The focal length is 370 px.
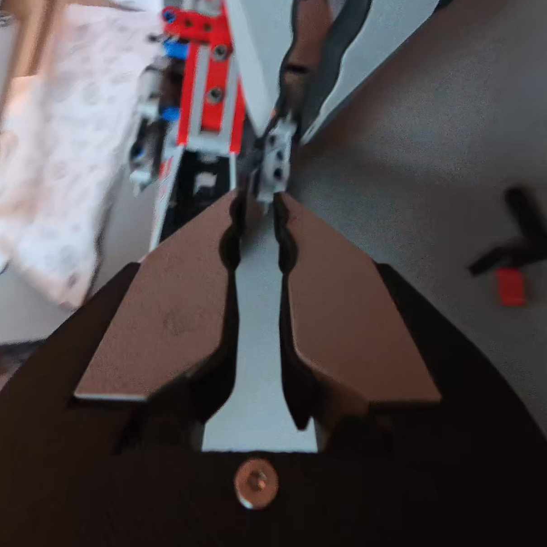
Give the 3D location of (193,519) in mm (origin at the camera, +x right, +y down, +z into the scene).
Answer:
(-10, 31, 51)

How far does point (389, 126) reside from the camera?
0.185 metres

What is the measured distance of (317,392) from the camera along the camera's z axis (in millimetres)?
73

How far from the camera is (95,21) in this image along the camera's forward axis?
302 millimetres

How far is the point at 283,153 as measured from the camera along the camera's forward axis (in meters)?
0.144

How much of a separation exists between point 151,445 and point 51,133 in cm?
34.2

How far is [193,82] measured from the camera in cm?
12.8

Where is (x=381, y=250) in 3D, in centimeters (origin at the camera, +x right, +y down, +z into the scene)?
(5.3, -1.3, 18.3)

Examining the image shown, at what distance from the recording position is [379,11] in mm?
98

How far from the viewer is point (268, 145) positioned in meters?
0.144

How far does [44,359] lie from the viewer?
72 millimetres

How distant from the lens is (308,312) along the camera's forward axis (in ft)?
0.273

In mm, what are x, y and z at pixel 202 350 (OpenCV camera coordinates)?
(-14, 15, 74)
